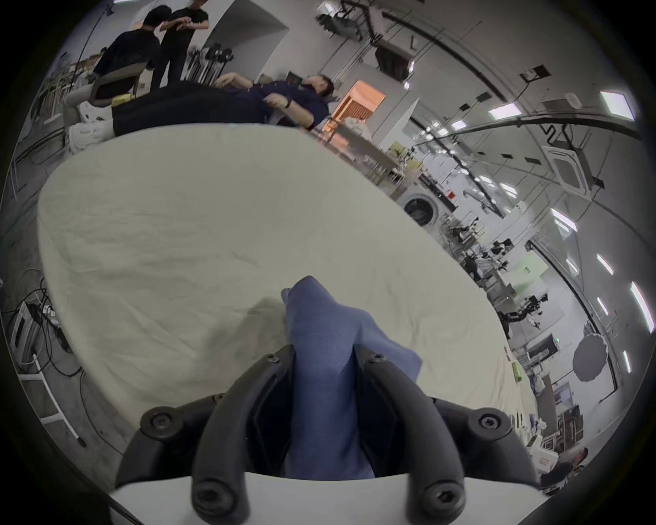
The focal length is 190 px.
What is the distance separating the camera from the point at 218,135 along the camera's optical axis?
392 millimetres

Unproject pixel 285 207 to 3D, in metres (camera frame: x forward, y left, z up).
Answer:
(0.353, 0.082, 0.105)

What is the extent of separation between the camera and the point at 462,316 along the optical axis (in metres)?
0.569

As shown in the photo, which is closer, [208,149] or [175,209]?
[175,209]

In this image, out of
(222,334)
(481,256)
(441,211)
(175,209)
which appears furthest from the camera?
(481,256)

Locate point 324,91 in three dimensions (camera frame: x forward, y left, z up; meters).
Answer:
(1.126, 0.034, 1.338)

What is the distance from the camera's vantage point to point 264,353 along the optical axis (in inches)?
6.89

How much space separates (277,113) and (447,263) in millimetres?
1185

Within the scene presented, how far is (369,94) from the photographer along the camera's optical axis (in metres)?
4.934

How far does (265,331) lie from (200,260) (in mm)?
110

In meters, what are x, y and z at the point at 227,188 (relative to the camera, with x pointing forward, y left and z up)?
(0.292, 0.175, 0.129)

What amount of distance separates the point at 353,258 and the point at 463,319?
507 mm

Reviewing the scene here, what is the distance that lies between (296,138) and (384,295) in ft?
2.592

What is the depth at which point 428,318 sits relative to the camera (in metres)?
0.416

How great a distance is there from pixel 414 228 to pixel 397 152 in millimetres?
7015

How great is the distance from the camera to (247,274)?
0.727 ft

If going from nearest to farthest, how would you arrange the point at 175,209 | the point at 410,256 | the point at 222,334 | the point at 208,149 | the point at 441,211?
the point at 222,334 < the point at 175,209 < the point at 208,149 < the point at 410,256 < the point at 441,211

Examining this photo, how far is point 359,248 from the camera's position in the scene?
1.372 feet

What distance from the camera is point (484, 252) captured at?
413.6 centimetres

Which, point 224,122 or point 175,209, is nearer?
point 175,209

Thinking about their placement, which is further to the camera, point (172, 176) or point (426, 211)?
point (426, 211)

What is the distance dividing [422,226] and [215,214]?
2282 millimetres

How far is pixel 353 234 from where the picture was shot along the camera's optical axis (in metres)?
0.449
